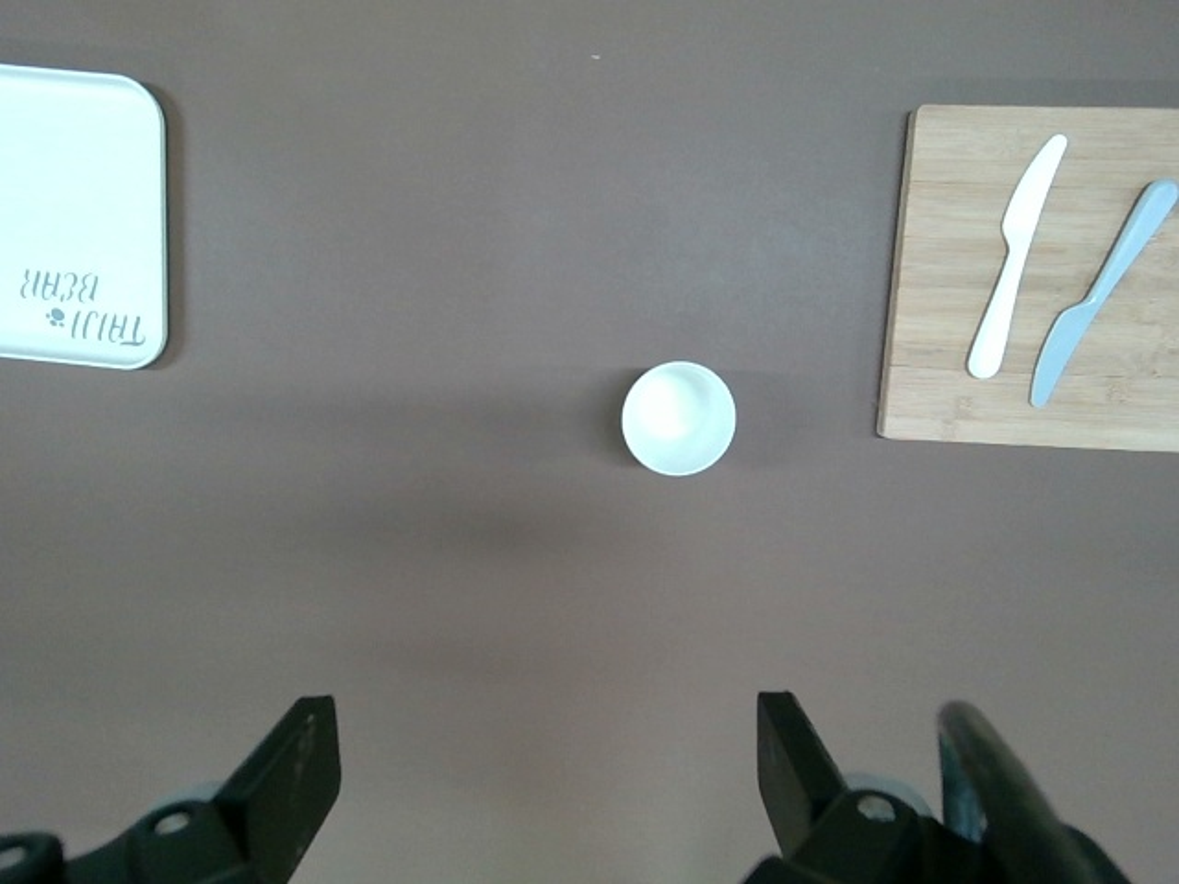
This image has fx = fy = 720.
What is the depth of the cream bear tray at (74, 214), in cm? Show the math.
True size ≈ 22.1 cm
Edge pixels: (83, 72), (83, 365)
Apparent size = 365 - 72 = 293 px
Depth = focal length × true size / apparent size = 720 × 22.1 / 293 = 54.3 cm
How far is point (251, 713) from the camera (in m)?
0.623
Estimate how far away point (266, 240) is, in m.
0.552
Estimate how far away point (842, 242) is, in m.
0.529
